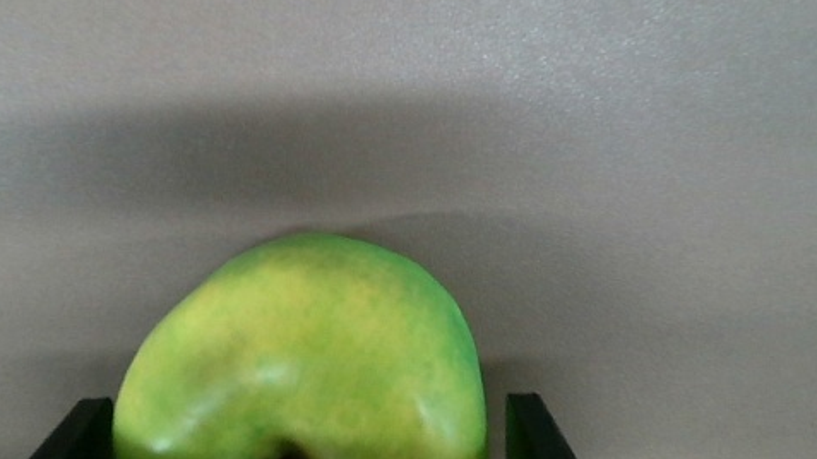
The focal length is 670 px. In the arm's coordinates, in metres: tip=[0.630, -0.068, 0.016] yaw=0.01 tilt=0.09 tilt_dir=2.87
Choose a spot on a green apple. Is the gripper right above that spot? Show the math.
Green apple: pixel (300, 411)
Where the gripper would land: (311, 408)
Error right in the picture ≈ 0.004 m
Error up in the picture ≈ 0.019 m
Picture right, in the arm's axes = (cos(yaw), sin(yaw)) = (cos(0.01), sin(0.01)) = (1.000, 0.010)
Picture up, in the arm's axes = (-sin(yaw), cos(yaw)) = (-0.010, 1.000)
Move = error right × picture right + error up × picture up = 0.004 × (1.000, 0.010) + 0.019 × (-0.010, 1.000) = (0.004, 0.019) m
Goal = tip + move = (0.630, -0.068) + (0.004, 0.019) = (0.634, -0.049) m
Distance to move = √(0.004² + 0.019²) = 0.019 m
Lined up (within 0.02 m)? 0.019 < 0.02, so yes
